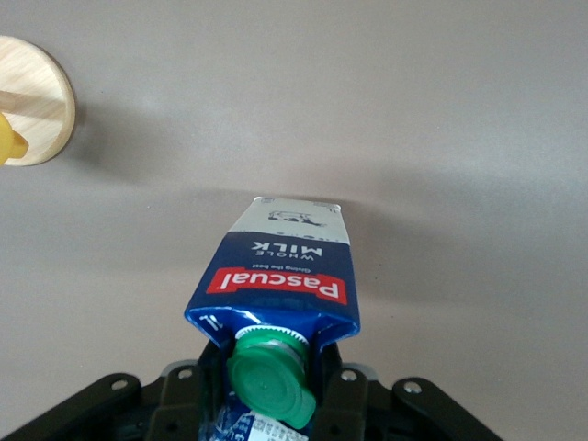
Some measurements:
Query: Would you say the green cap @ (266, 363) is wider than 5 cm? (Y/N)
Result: N
